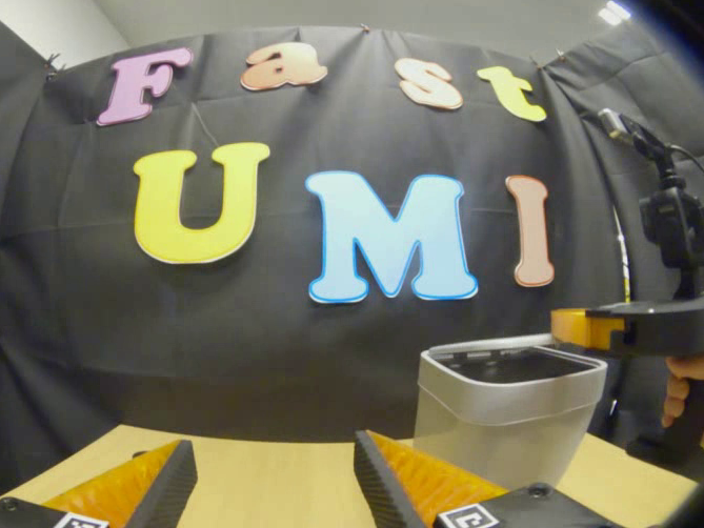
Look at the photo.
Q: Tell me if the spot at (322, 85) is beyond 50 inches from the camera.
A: No.
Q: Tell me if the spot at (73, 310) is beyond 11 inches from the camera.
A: Yes.
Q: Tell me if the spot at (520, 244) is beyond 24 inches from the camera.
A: Yes.
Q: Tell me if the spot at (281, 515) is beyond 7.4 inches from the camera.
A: Yes.
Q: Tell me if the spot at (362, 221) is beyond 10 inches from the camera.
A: Yes.
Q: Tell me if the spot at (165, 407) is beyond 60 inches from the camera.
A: No.
